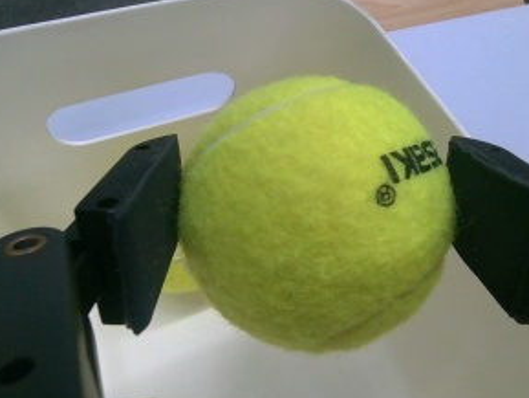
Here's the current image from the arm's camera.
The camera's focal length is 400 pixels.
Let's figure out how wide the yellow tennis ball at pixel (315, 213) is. About 0.068 meters
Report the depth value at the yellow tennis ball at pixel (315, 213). About 0.084 meters
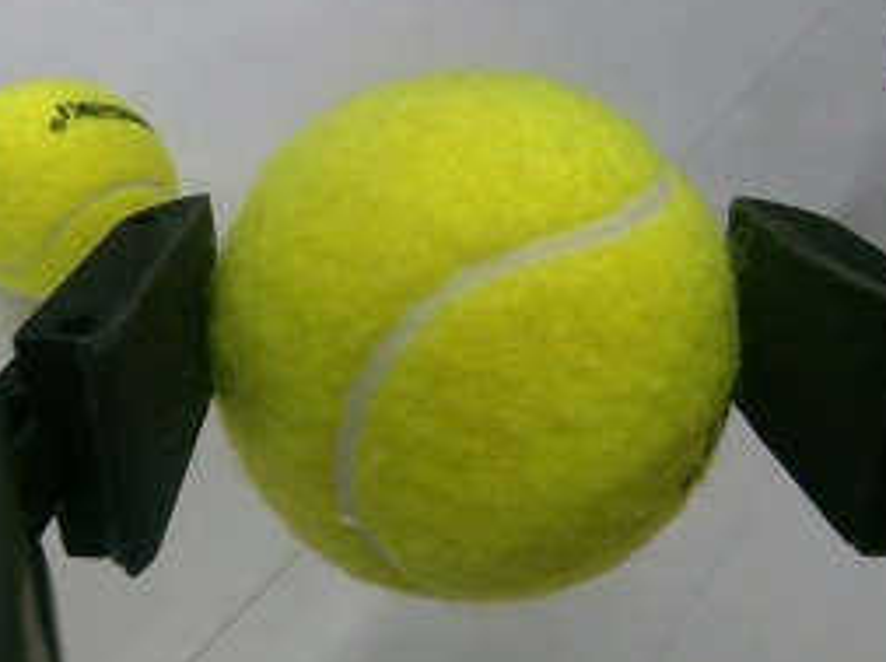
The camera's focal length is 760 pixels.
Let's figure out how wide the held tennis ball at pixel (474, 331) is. About 0.065 meters
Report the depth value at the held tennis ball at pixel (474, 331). About 0.079 meters
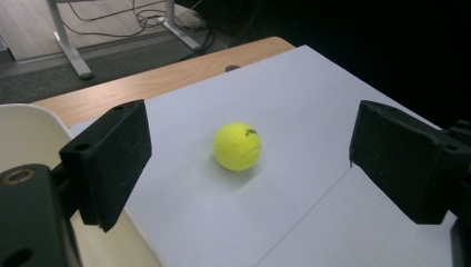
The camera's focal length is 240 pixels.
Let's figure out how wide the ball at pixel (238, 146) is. About 0.064 meters
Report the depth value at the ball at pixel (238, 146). About 0.301 meters
